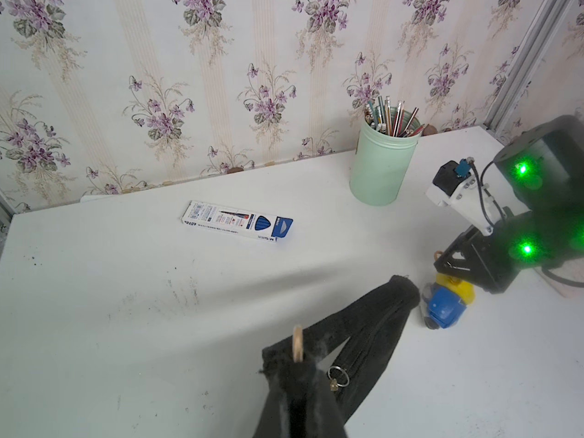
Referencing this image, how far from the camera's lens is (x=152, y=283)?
0.509 meters

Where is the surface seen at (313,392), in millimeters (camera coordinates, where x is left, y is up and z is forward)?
(-6, -43, 83)

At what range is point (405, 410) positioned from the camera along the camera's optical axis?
15.84 inches

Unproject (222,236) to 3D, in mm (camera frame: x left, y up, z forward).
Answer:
(126, -28, 571)

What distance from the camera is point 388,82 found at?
0.697m

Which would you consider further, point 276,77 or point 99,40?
point 276,77

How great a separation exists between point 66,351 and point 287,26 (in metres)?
0.594

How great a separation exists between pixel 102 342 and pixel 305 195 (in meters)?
0.410

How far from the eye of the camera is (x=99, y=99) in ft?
1.756

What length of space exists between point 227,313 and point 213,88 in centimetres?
38.2

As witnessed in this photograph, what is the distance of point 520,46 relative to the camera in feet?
2.420

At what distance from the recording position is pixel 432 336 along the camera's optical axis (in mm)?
464

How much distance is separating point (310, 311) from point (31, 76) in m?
0.553

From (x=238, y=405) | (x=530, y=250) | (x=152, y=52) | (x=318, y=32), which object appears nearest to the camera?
(x=530, y=250)

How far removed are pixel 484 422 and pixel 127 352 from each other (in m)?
0.482

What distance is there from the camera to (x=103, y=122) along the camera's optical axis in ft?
1.838

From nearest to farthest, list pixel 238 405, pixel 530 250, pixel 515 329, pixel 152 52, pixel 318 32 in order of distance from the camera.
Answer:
pixel 530 250 < pixel 238 405 < pixel 515 329 < pixel 152 52 < pixel 318 32

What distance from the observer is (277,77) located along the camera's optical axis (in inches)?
24.03

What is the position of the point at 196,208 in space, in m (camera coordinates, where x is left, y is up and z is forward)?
(0.182, 0.020, 0.598)

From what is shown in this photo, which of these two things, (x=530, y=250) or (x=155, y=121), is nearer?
(x=530, y=250)

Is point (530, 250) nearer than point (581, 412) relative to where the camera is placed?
Yes

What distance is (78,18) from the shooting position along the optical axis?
45.8 centimetres

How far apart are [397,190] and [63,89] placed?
0.612 m
